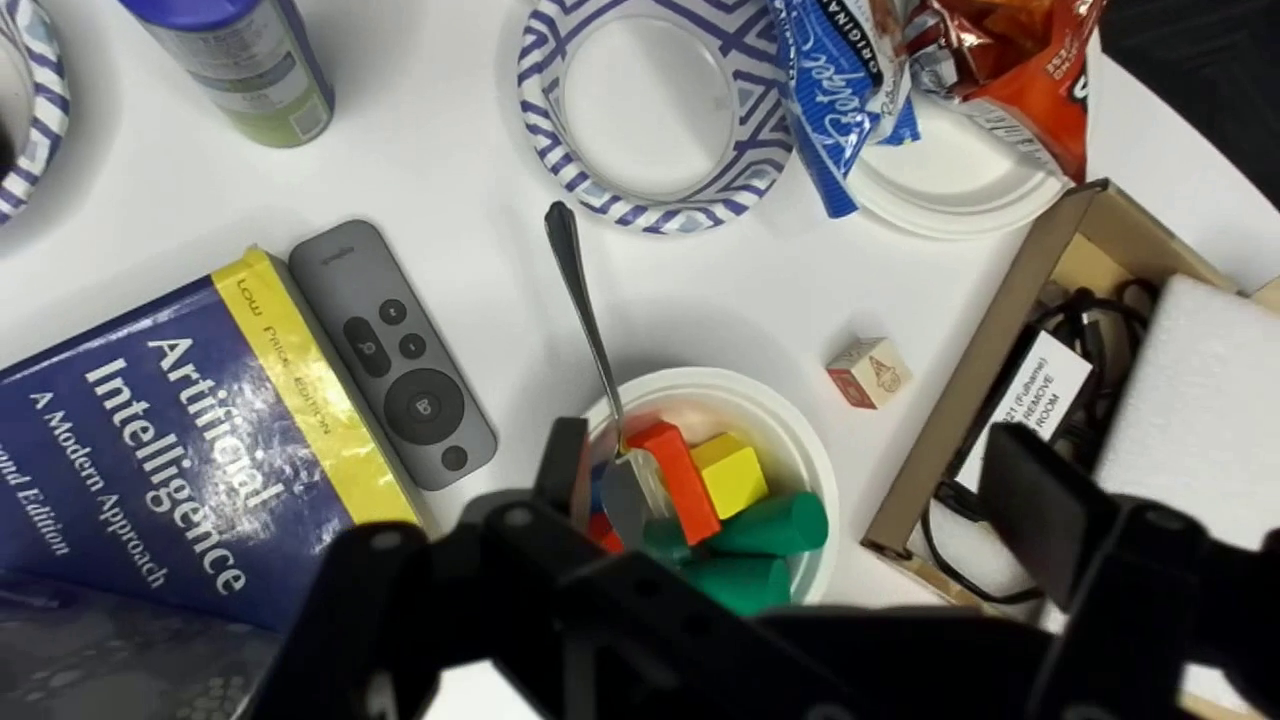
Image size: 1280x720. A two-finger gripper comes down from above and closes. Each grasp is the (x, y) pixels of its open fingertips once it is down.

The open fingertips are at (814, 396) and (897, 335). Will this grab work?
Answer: Yes

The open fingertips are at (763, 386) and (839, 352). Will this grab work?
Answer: No

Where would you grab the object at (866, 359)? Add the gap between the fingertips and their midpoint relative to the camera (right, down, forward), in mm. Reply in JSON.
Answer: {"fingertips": [[814, 410], [907, 338]], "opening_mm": 74, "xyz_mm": [127, 6, 431]}

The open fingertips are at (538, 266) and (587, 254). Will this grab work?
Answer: Yes

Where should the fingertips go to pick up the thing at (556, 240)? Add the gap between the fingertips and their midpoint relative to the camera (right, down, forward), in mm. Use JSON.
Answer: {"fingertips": [[541, 299], [603, 287]], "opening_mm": 32, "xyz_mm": [-37, -36, 374]}

